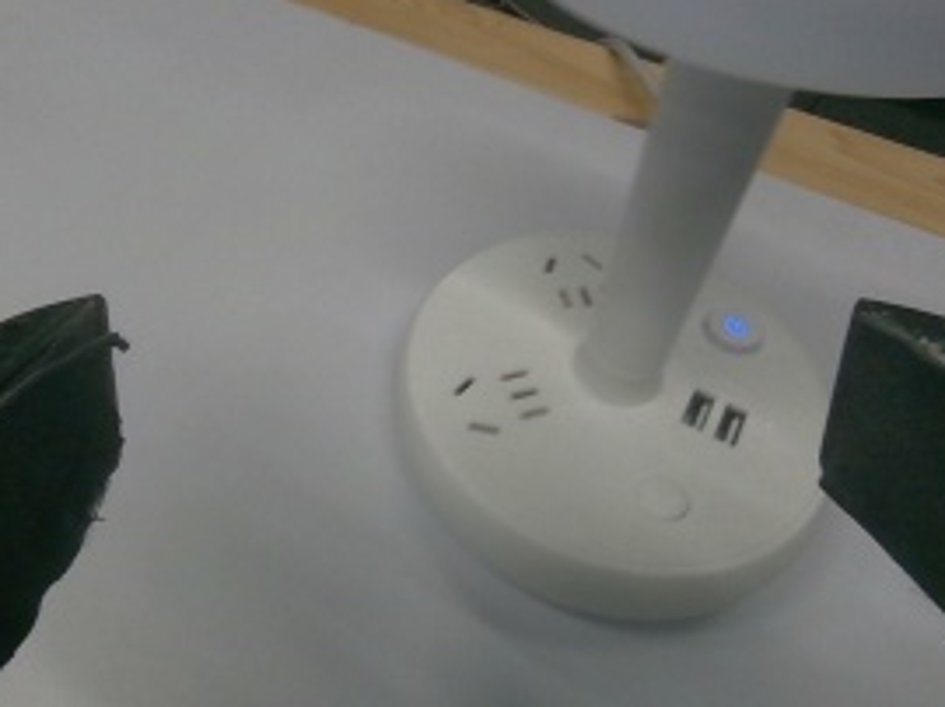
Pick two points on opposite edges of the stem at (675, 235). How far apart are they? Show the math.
Real size ≈ 2.1 cm
Opposite edges: (624, 217), (716, 251)
Size in pixels = sqrt((716 - 624)^2 + (251 - 217)^2) = 98 px
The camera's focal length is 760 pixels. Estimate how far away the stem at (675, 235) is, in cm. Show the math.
Depth = focal length * real size / size in pixels = 760 * 2.1 / 98 = 16.3 cm
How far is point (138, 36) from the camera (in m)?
0.374
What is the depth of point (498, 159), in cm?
32.1
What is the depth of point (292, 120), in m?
0.332
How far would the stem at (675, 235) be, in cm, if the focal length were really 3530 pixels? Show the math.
Depth = focal length * real size / size in pixels = 3530 * 2.1 / 98 = 75.6 cm
